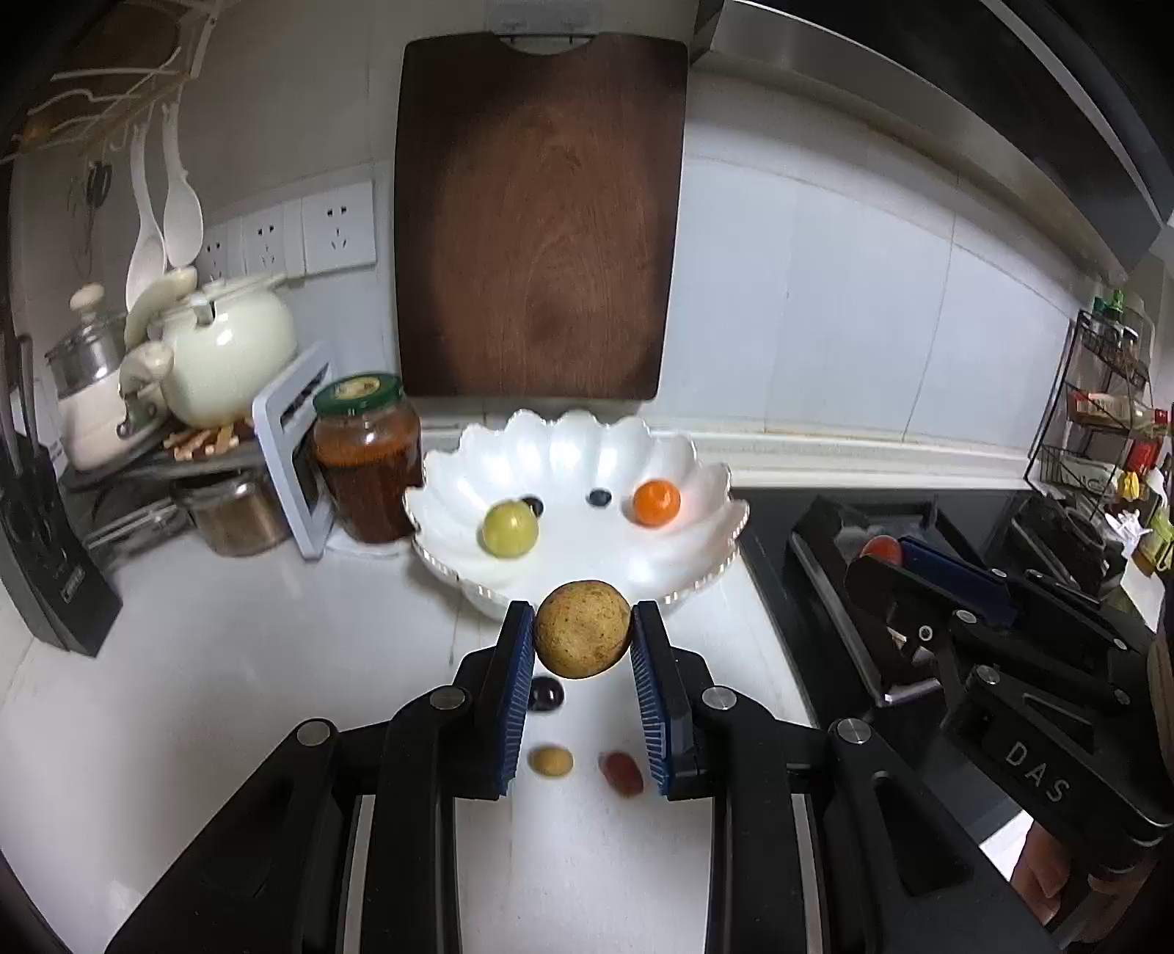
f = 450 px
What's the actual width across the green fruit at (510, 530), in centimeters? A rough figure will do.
Something like 5 cm.

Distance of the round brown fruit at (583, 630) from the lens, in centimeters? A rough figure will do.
11 cm, roughly.

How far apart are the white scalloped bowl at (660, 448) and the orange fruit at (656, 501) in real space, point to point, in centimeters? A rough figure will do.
They're about 8 cm apart.

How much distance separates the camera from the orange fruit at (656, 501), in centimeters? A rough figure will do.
About 41 cm from the camera.

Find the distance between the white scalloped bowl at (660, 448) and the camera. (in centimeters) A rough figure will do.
I'd say 46 cm.

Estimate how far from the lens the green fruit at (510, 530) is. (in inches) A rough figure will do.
Around 14 in.

